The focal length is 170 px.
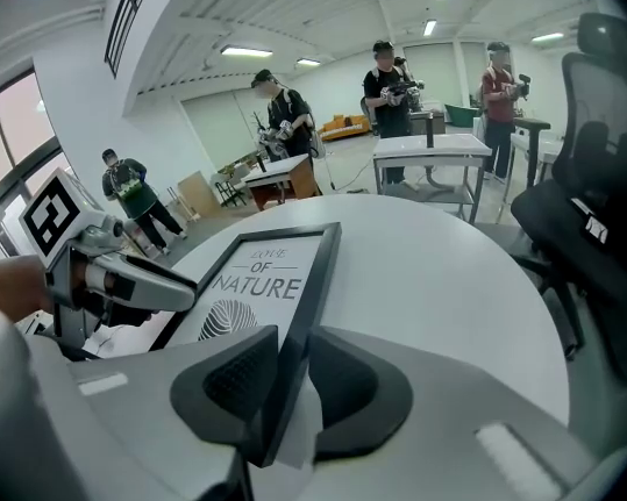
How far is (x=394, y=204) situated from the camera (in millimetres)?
225

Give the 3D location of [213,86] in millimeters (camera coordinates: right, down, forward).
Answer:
(-2207, -3729, 2609)

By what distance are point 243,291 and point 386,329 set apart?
0.120 meters

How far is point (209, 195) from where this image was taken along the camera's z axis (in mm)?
3189

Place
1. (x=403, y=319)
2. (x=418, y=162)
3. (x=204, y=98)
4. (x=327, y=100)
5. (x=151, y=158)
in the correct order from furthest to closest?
(x=327, y=100) > (x=204, y=98) > (x=151, y=158) > (x=418, y=162) > (x=403, y=319)

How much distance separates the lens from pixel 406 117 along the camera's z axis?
127.1 cm

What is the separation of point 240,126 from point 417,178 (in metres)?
4.265

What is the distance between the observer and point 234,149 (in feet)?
11.888

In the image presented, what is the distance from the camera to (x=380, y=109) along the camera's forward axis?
1290mm

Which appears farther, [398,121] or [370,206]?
[398,121]

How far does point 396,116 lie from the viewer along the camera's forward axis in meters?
1.269

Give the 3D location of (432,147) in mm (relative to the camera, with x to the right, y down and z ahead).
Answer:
(691, -570, 808)

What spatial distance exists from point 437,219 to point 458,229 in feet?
0.090

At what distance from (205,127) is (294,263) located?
4.416m

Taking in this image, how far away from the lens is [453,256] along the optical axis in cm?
14.2

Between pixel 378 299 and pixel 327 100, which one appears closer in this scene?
pixel 378 299

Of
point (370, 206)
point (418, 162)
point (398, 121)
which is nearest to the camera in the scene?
point (370, 206)

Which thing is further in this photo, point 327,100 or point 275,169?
point 327,100

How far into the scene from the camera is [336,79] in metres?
3.731

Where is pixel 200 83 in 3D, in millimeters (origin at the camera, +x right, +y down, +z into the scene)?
(-2368, -3611, 2333)

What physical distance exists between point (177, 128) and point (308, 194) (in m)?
3.162

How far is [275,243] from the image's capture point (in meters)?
0.185

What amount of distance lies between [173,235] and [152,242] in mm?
526
